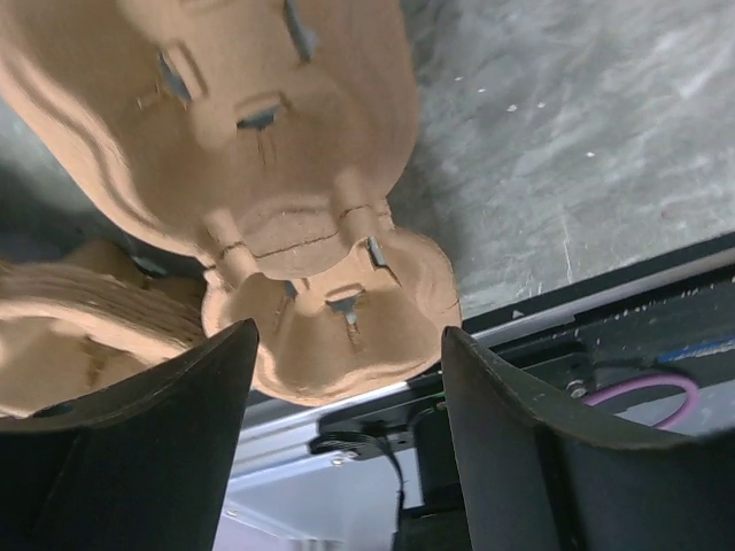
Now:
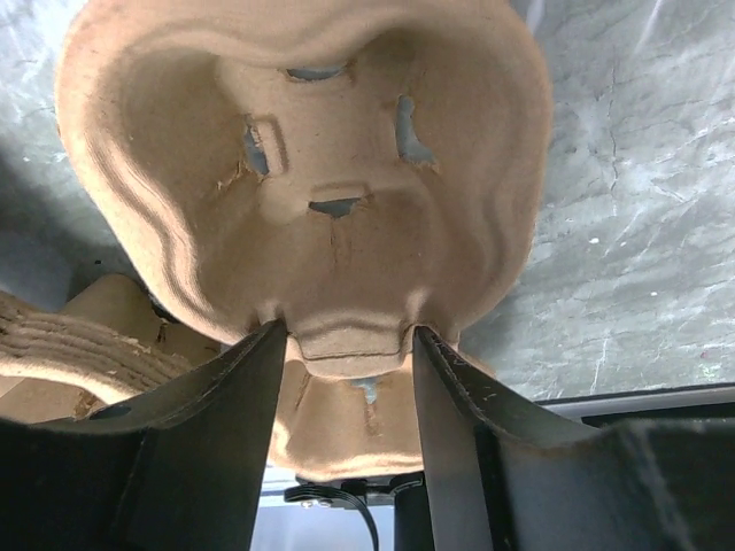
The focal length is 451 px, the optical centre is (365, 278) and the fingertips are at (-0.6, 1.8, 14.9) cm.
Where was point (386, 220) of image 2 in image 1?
[306, 121]
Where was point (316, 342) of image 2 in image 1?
[258, 235]
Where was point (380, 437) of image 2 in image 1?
[365, 352]
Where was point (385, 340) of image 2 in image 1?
[319, 221]
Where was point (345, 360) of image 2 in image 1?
[291, 252]
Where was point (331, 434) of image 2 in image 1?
[321, 360]
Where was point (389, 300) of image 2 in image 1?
[317, 184]
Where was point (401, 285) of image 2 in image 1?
[326, 170]
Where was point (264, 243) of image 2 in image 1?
[204, 168]
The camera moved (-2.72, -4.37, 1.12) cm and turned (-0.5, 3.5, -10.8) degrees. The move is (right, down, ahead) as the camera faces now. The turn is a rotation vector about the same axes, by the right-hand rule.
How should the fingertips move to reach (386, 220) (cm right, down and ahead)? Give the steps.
Same point in image 1: (306, 121)
Lens distortion: small
Without the rotation = (306, 121) rotated by (0.5, -3.5, 10.8) degrees = (309, 104)
Parallax in y = 104 - 220 = -116 px
Pixels from centre = 104 - 278 = -174 px
Depth = (focal length · move down - pixels from centre · move ahead) / parallax = (451 · (-4.37) - (-174) · 1.12) / (-116) = (-1970.87 - (-194.88)) / (-116) = -1775.99 / (-116) = 15.3 cm
Right of the camera = (x - centre x) · depth / focal length = (386 - 365) · 15.3 / 451 = 0.7 cm
Down from the camera = (y - centre y) · depth / focal length = (220 - 278) · 15.3 / 451 = -2.0 cm
Offset = (right, down, depth) - fingertips = (0.7, -2.0, 15.3) - (-0.6, 1.8, 14.9) = (1.3, -3.8, 0.4) cm
Between the fingers? no
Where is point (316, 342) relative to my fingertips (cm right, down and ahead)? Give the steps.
Same point in image 1: (258, 235)
Lens distortion: small
Without the rotation = (258, 235) rotated by (0.5, -3.5, 10.8) degrees = (239, 208)
Parallax in y = 208 - 342 = -134 px
Pixels from centre = 208 - 278 = -70 px
Depth = (focal length · move down - pixels from centre · move ahead) / parallax = (451 · (-4.37) - (-70) · 1.12) / (-134) = (-1970.87 - (-78.4)) / (-134) = -1892.47 / (-134) = 14.1 cm
Right of the camera = (x - centre x) · depth / focal length = (316 - 365) · 14.1 / 451 = -1.5 cm
Down from the camera = (y - centre y) · depth / focal length = (342 - 278) · 14.1 / 451 = 2.0 cm
Offset = (right, down, depth) - fingertips = (-1.5, 2.0, 14.1) - (-0.6, 1.8, 14.9) = (-0.9, 0.2, -0.8) cm
Between the fingers? yes
